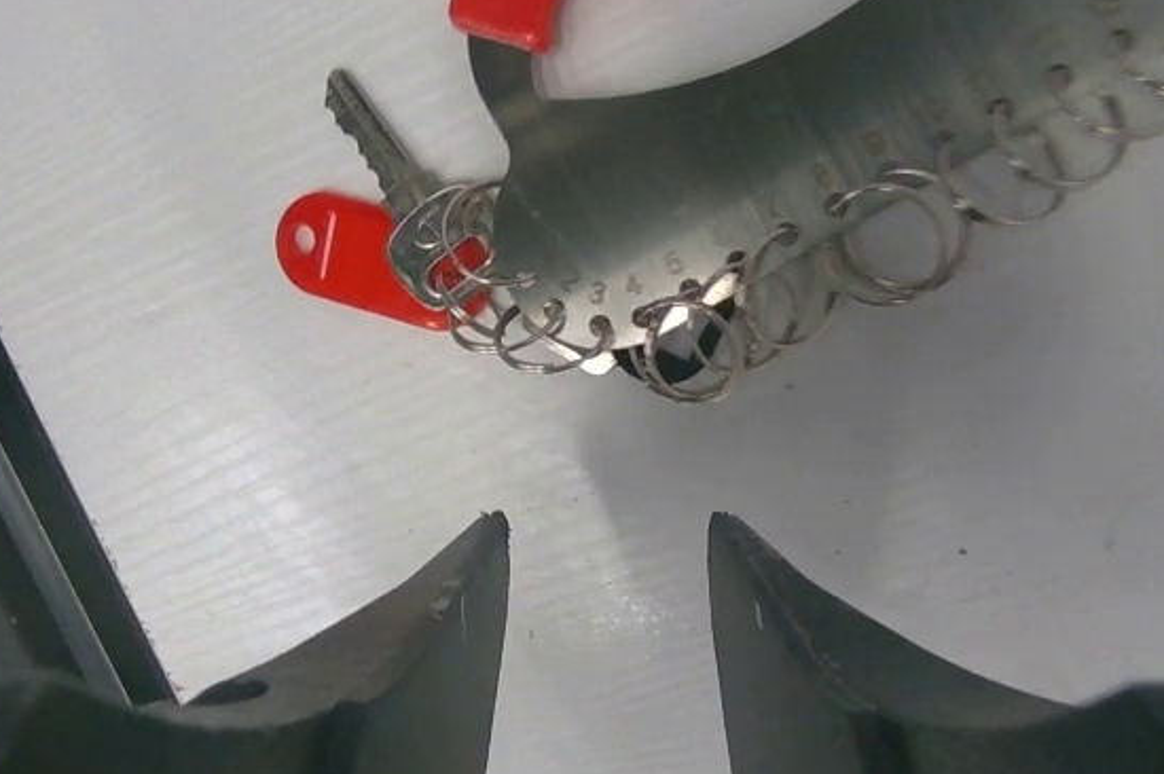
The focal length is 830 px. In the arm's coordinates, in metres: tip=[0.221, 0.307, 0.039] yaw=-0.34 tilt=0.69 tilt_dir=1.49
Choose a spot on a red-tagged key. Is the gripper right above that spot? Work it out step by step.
Red-tagged key: at (331, 235)
Going straight down, the gripper lands at: (634, 495)
Gap right in the image ~ -0.062 m
Gap up in the image ~ 0.053 m
Image right, in the arm's axes = (cos(yaw), sin(yaw)) = (cos(-0.34), sin(-0.34)) = (0.943, -0.333)
Image up, in the arm's axes = (-sin(yaw), cos(yaw)) = (0.333, 0.943)
Move = gap right * image right + gap up * image up = -0.062 * (0.943, -0.333) + 0.053 * (0.333, 0.943) = (-0.041, 0.071) m
Target = tip + move = (0.221, 0.307) + (-0.041, 0.071) = (0.180, 0.378) m
Distance to move = sqrt((-0.041)**2 + 0.071**2) = 0.082 m
Lined up (within 0.02 m)? 0.082 >= 0.02, so no
